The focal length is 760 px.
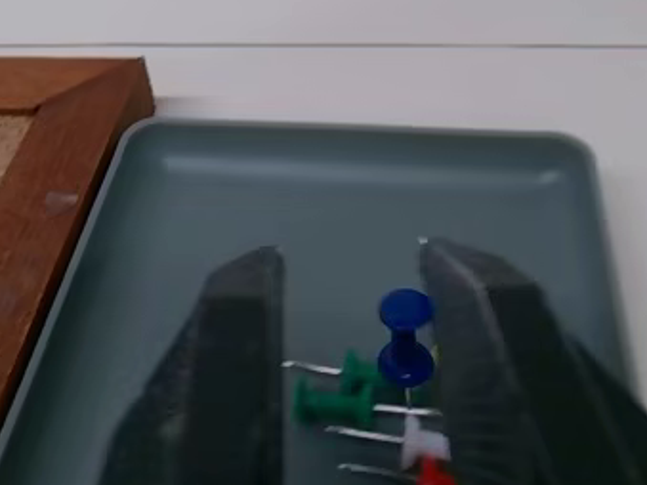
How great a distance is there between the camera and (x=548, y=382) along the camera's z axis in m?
0.068

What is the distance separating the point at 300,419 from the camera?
122mm

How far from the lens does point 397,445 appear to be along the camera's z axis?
0.119 metres

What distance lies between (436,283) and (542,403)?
29 millimetres

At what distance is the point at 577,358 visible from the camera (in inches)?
2.78

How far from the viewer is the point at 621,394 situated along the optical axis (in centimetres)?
6.8

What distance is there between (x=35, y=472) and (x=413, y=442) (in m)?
0.057

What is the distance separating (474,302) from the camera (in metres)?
0.079

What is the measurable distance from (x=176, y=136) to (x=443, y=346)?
0.285 feet

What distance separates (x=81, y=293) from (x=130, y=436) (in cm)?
6.9

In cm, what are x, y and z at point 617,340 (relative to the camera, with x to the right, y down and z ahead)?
(4.7, 1.6, 12.3)

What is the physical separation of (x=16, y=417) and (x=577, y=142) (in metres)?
0.114

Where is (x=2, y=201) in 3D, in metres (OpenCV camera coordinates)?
(-0.061, -0.008, 0.140)

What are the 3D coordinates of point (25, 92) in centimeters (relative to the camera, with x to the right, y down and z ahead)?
(-6.5, -3.3, 15.9)

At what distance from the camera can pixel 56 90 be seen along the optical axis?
158 mm

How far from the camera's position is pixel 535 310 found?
76mm

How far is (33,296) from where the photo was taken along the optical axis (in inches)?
4.96
